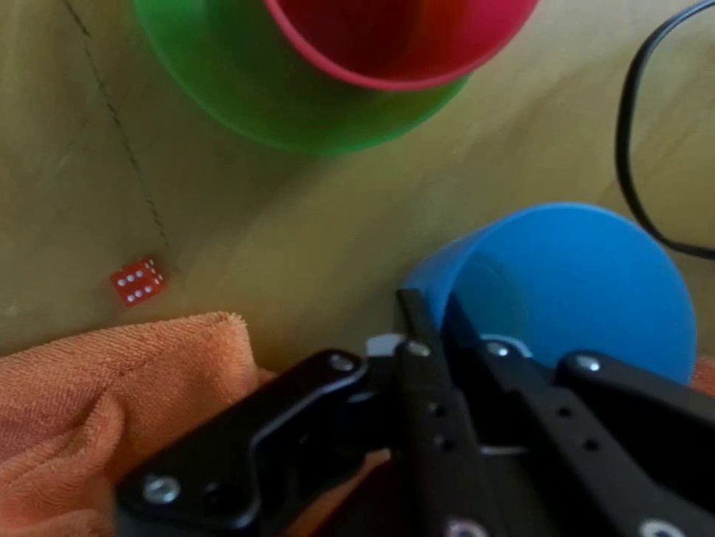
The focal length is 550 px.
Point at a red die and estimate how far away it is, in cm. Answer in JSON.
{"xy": [137, 280], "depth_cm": 22.0}
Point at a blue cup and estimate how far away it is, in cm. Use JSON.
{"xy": [587, 275], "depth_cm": 18.7}
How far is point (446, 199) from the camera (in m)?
0.234
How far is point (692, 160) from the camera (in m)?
0.237
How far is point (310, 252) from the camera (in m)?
0.236
